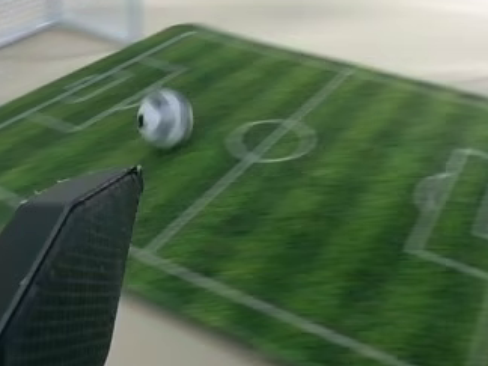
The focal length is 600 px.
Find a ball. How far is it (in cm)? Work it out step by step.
Position in the image: (166, 115)
Edges: (164, 88), (164, 148)
Span in the image = 148 - 88 = 60 px
Actual span ≈ 2.6 cm
Depth = focal length * actual span / span in the image = 600 * 2.6 / 60 = 26.0 cm
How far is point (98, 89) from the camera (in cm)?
28.7
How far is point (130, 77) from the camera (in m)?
0.301
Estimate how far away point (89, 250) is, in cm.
7.8
